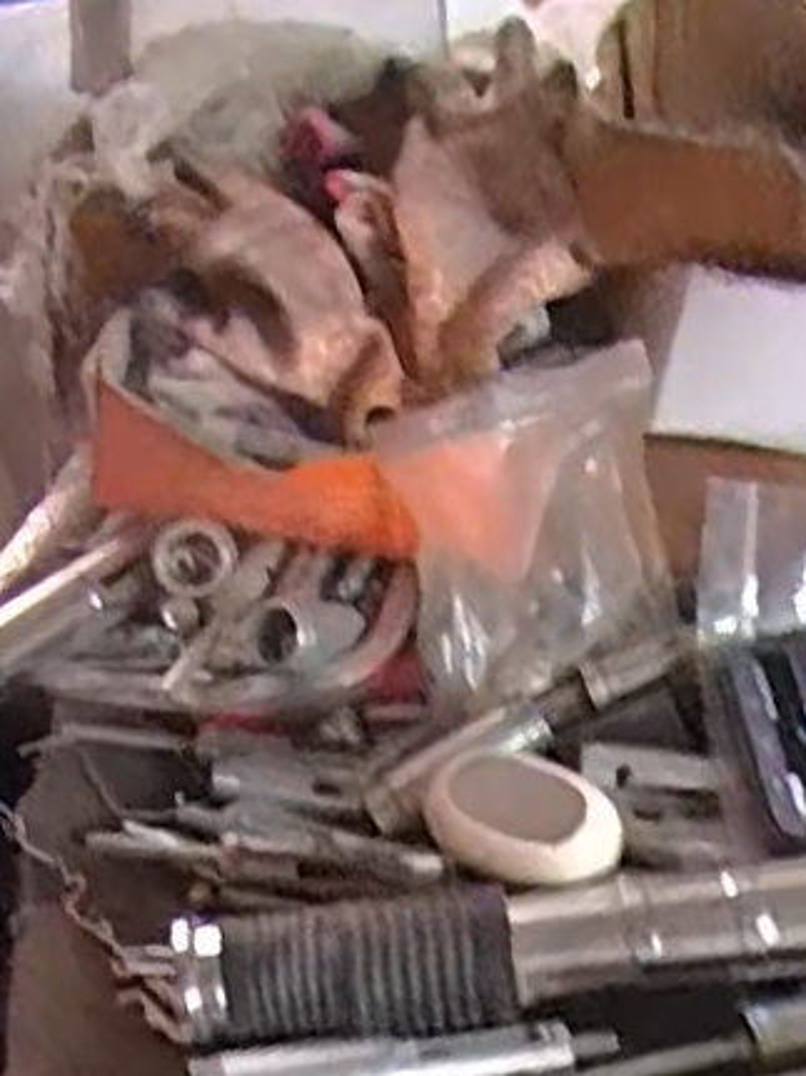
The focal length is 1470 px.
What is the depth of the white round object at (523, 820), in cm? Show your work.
Edges: (423, 819), (622, 819)
Real size ~ 6.5 cm
Size in pixels = 622 - 423 = 199 px
Distance = focal length * real size / size in pixels = 1470 * 6.5 / 199 = 48.0 cm
